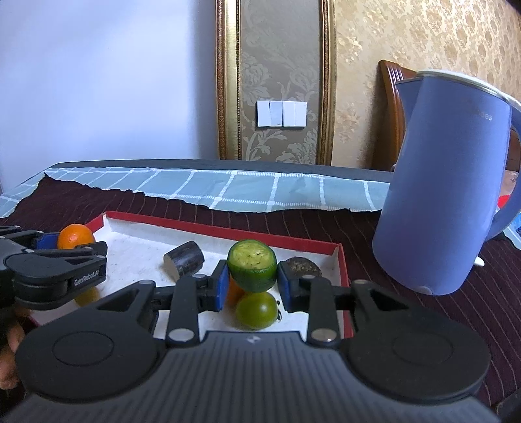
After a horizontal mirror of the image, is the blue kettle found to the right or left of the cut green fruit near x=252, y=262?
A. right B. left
B

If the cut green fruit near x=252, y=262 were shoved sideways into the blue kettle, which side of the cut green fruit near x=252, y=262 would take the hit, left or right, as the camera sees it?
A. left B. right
B

